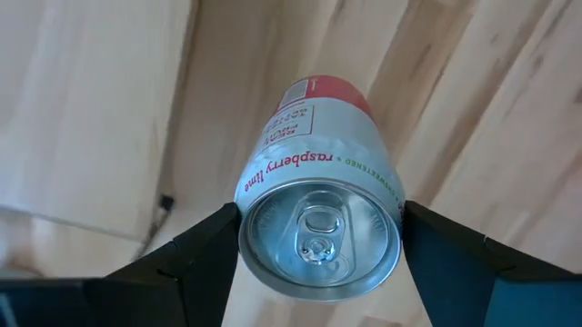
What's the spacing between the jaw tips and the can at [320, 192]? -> Roughly 16mm.
